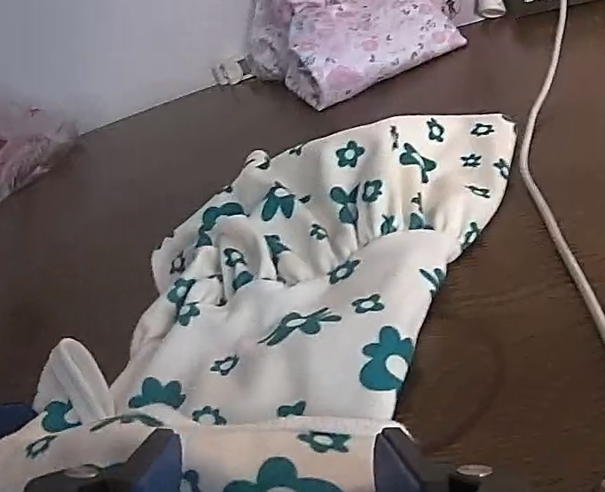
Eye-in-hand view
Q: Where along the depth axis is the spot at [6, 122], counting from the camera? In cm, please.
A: 96.2
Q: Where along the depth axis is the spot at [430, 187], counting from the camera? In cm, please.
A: 31.1
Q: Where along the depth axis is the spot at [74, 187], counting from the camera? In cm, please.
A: 71.1
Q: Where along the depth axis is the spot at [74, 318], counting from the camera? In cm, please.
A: 40.8
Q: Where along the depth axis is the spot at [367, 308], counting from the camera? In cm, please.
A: 25.0
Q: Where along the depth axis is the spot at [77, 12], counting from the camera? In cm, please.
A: 89.4
